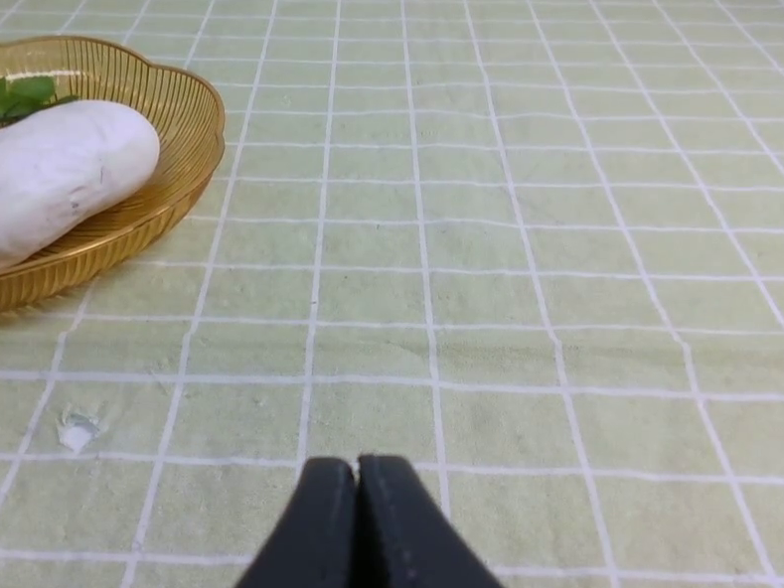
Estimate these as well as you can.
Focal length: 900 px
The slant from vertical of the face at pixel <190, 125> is 49°.
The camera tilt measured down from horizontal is 36°.
